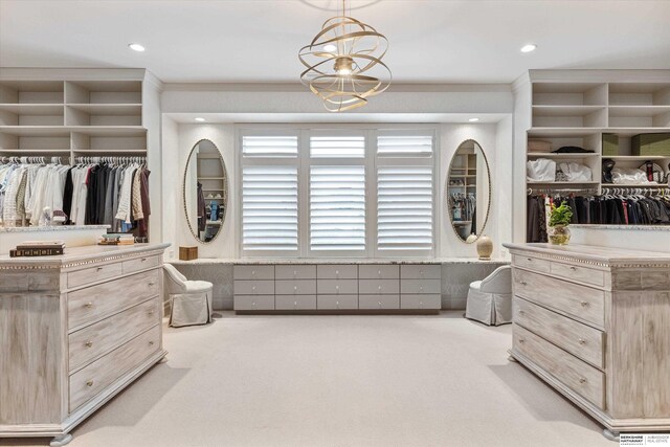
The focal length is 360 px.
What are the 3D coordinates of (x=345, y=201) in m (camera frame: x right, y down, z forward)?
(0.15, -0.30, 4.88)

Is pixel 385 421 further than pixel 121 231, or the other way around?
pixel 121 231

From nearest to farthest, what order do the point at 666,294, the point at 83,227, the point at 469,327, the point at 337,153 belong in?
1. the point at 666,294
2. the point at 83,227
3. the point at 469,327
4. the point at 337,153

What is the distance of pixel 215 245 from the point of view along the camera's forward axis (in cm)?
500

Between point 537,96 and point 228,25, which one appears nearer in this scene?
point 228,25

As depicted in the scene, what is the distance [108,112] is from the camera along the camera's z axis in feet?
14.7

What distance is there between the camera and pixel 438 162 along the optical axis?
4957 mm

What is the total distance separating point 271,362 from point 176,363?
803mm

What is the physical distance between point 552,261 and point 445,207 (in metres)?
2.50

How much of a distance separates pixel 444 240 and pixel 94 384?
414 centimetres

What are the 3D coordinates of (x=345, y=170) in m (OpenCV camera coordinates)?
(0.15, -0.72, 4.90)

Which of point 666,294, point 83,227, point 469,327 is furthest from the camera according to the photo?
point 469,327

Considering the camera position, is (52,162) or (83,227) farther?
(52,162)

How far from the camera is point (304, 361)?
10.1 feet

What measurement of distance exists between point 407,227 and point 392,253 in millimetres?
415

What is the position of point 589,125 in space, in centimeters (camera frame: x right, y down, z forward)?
(312, -120, 444)

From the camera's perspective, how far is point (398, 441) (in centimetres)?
197

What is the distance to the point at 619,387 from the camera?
2002 millimetres

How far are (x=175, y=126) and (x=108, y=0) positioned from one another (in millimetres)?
2220

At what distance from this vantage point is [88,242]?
115 inches

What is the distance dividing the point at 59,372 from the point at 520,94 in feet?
16.3

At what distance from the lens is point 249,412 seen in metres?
2.26

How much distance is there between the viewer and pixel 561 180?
14.2 ft
